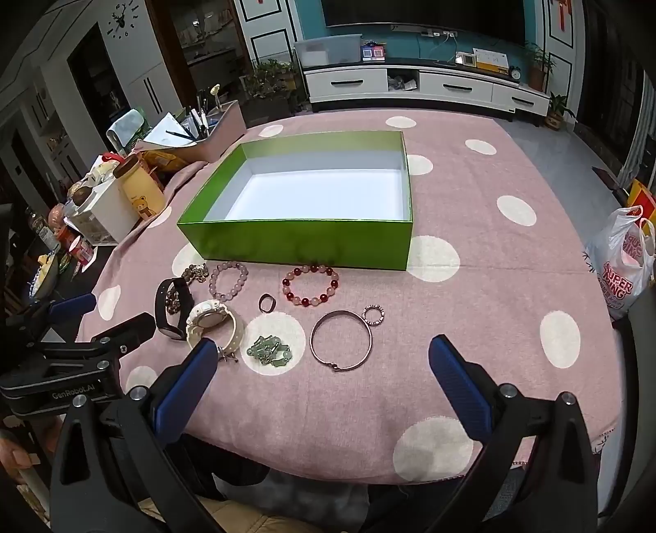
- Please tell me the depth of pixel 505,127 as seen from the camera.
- 132.9cm
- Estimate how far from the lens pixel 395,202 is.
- 33.1cm
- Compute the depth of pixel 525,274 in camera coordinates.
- 23.4cm
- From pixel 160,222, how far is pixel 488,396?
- 53.8cm
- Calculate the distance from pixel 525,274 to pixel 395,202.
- 19.9cm
